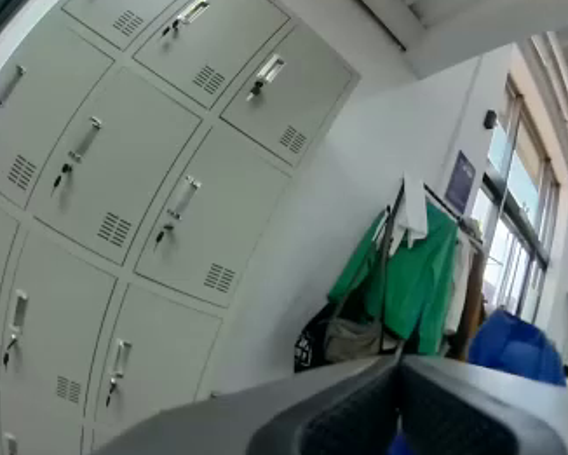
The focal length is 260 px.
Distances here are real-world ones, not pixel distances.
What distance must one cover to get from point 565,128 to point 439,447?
531.4 centimetres

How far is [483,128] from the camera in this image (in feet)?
5.89

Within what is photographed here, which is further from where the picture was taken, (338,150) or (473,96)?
(473,96)

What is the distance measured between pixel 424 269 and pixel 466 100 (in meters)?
1.65

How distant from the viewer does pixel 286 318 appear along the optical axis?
128.4 centimetres

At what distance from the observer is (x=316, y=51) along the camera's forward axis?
80.2 cm

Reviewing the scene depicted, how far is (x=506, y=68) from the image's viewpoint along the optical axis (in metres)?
1.94

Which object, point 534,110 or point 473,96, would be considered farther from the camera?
point 534,110

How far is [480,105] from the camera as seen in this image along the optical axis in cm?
176.9

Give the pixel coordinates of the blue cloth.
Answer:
(516, 347)

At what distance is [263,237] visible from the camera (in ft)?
2.61

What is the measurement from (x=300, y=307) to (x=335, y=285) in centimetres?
21.6

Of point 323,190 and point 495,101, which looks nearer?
point 323,190

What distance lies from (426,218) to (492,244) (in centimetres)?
200.8

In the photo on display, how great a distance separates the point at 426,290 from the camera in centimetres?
106.1

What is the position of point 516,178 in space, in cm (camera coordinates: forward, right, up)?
(258.4, 308.1, 70.8)

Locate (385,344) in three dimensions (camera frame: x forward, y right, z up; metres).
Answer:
(1.047, 0.420, -0.528)

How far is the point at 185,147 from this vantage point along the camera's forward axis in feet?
2.34
